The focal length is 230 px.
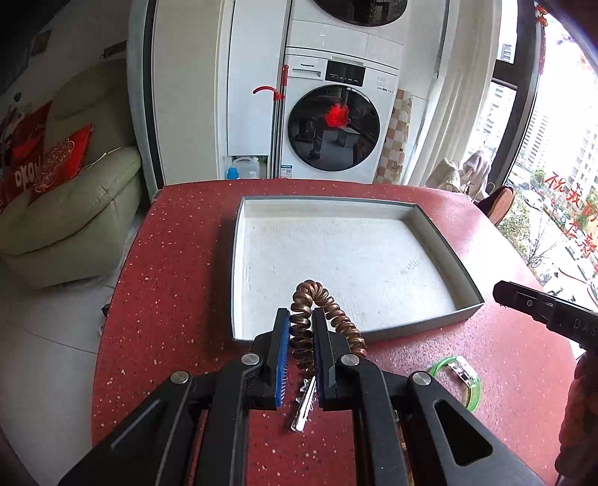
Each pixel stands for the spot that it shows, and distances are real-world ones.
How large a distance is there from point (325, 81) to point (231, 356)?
1164 millimetres

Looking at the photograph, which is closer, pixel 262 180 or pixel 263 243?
pixel 263 243

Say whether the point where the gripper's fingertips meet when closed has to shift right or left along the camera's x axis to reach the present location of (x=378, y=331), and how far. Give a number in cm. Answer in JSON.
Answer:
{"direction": "right", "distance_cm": 6.9}

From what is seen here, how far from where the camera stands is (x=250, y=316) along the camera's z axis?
223 mm

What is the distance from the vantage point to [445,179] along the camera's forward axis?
0.775 m

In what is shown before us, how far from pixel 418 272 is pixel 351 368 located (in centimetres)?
26.3

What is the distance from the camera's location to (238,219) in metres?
0.275

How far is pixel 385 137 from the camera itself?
113.3 centimetres

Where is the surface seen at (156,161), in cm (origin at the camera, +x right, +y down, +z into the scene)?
(-61.8, -40.2, 78.5)

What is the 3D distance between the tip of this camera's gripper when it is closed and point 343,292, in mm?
132

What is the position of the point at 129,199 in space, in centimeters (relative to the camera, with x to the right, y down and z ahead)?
(-70.1, -23.0, 72.8)

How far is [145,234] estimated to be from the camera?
0.955ft

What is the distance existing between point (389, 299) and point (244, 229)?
8.28 inches

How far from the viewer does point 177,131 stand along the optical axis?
709 millimetres

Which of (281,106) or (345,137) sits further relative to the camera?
(345,137)

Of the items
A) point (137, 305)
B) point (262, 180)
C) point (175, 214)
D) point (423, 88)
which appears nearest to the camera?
point (137, 305)

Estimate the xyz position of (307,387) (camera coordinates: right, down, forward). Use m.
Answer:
(0.005, 0.114, 0.176)

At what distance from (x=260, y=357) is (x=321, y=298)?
0.225ft

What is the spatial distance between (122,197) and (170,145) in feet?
0.929

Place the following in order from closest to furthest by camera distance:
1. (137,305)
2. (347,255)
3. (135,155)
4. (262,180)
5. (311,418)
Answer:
(311,418) → (137,305) → (347,255) → (262,180) → (135,155)

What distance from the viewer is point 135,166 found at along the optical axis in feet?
2.367

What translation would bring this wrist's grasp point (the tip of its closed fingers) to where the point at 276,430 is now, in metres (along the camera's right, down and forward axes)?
(-0.021, 0.109, 0.019)

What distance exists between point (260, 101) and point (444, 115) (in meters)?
0.959

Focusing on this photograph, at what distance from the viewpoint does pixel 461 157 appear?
885mm

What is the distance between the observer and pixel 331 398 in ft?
0.201

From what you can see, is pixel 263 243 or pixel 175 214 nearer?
pixel 263 243

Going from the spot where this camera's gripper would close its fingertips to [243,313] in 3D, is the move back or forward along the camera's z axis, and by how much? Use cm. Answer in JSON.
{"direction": "forward", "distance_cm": 9.2}
